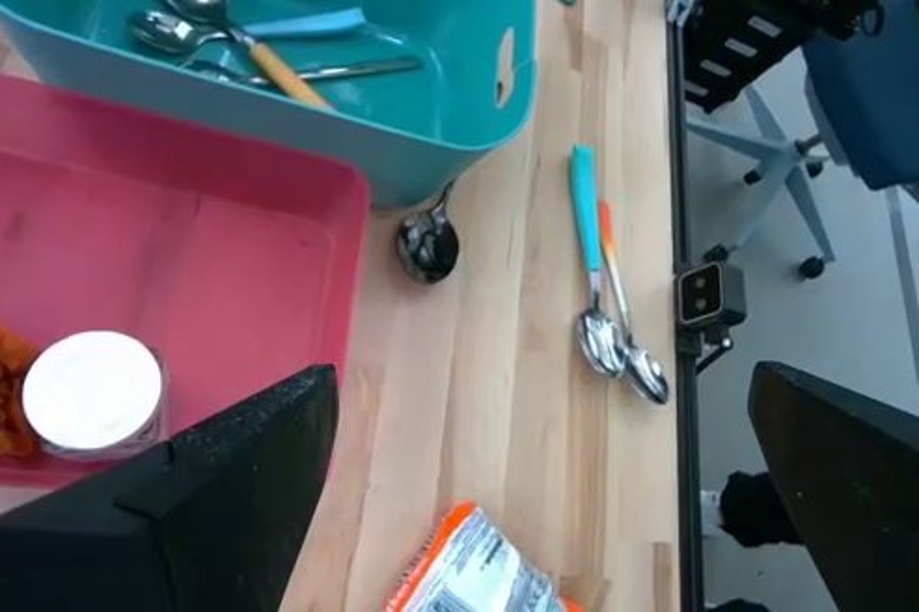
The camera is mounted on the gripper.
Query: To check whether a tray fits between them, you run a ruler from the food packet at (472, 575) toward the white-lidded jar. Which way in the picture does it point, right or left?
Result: left
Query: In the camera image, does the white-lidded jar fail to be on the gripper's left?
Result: no
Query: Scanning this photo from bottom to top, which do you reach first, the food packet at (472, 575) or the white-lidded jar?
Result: the food packet
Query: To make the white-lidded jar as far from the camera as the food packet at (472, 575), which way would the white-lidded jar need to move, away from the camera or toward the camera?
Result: away from the camera
